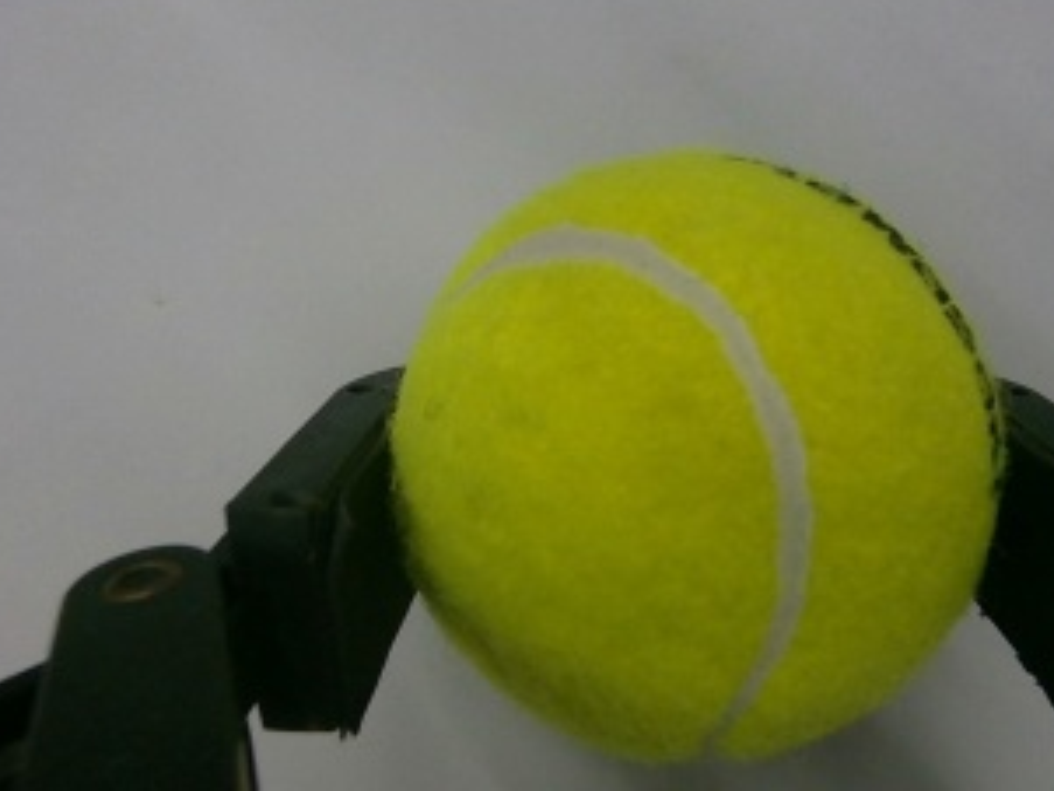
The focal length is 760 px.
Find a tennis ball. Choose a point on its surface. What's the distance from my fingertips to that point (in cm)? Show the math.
Where the fingertips would meet: at (675, 414), depth ≈ 11.2 cm
Tennis ball: at (695, 435), depth ≈ 6.2 cm
Forward = object depth - fingertip depth = 6.2 - 11.2 = -5.0 cm
Right of the fingertips ≈ -0.2 cm
Down from the fingertips ≈ -0.1 cm
Straight-line distance = sqrt(forward^2 + right^2 + down^2) = sqrt((-5.0)^2 + (-0.2)^2 + (-0.1)^2) = 5.0 cm
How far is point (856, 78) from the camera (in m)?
0.143
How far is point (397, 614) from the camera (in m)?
0.082
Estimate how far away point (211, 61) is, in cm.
14.8
